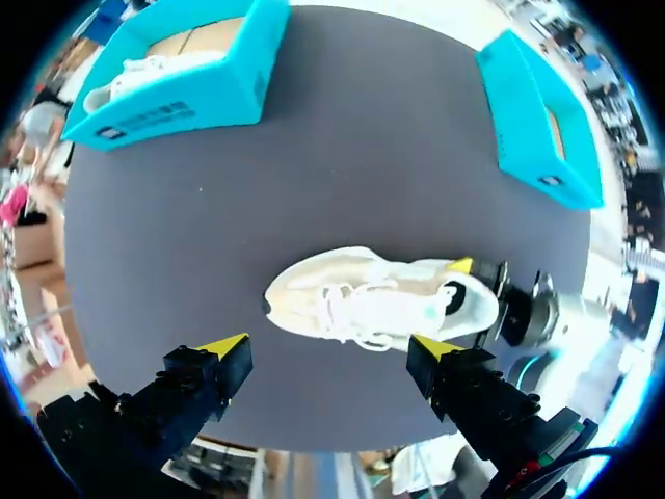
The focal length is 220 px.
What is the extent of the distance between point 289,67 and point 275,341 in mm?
427

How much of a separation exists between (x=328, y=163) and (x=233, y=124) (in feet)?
0.502

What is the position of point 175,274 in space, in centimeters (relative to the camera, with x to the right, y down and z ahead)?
(-24.1, 3.1, 27.8)

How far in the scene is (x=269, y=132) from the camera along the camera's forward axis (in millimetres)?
262

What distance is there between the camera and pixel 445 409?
0.060 meters

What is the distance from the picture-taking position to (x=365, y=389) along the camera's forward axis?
33.0 cm

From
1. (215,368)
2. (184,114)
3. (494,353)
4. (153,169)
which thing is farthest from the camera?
(494,353)

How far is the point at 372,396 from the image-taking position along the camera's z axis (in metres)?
0.334

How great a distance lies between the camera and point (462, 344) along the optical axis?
13.20 inches

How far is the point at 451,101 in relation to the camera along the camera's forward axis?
272mm

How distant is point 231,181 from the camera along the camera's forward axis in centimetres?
26.8

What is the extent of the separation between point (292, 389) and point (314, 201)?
304 mm

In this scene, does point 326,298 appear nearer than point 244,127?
Yes

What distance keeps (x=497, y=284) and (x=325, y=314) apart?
246 mm

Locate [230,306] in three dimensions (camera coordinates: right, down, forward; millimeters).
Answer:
(-147, 75, 291)

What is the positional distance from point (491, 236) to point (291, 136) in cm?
36.4

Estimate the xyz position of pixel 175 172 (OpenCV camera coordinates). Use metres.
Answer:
(-0.237, -0.126, 0.256)

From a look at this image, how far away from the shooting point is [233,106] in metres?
0.205

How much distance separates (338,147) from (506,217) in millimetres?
328

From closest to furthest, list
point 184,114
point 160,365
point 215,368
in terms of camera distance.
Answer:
point 215,368
point 184,114
point 160,365

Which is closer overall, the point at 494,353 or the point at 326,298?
the point at 326,298

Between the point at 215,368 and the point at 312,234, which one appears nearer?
the point at 215,368

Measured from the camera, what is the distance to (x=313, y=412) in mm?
331
